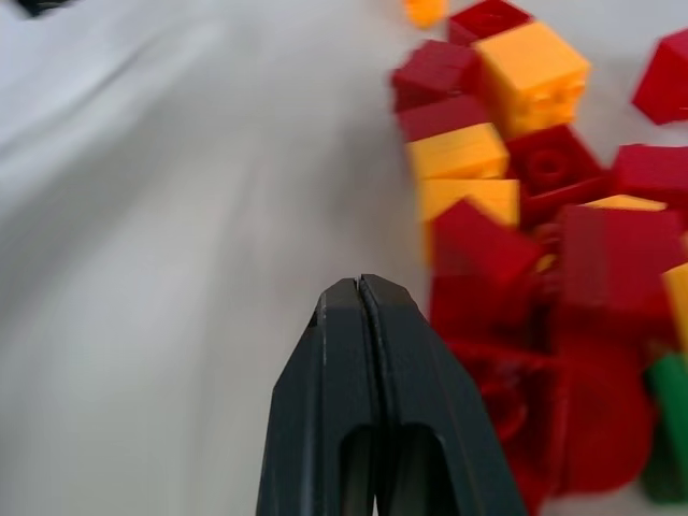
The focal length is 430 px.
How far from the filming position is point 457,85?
166mm

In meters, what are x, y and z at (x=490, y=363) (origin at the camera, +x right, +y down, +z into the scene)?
(0.039, 0.027, 0.108)

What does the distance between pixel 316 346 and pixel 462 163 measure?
3.76 inches

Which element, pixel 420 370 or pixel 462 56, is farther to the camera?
pixel 462 56

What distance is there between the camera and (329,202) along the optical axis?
186 mm

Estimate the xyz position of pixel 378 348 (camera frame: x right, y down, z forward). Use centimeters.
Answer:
(0.6, 1.5, 6.7)

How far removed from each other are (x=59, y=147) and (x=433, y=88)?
21.5cm

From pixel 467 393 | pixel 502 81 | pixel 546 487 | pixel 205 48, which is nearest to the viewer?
pixel 467 393

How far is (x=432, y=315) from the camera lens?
0.125 metres

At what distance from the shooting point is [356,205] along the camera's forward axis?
182 mm

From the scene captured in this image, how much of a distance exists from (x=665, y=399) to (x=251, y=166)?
18.0 centimetres

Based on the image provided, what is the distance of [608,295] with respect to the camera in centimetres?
10.4

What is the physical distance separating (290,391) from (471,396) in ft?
0.089

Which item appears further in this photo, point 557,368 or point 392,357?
point 557,368

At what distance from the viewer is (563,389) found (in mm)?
102

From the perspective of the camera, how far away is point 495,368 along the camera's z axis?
108 mm

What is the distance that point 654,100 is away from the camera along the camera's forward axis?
0.171m

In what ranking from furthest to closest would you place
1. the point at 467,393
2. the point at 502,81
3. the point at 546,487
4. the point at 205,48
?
the point at 205,48 → the point at 502,81 → the point at 546,487 → the point at 467,393

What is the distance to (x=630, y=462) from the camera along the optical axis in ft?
0.314

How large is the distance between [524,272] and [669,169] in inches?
2.61

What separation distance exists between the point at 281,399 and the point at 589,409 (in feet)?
0.260

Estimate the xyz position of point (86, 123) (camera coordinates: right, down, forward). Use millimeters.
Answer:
(-151, -81, 251)

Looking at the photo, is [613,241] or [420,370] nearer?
[420,370]
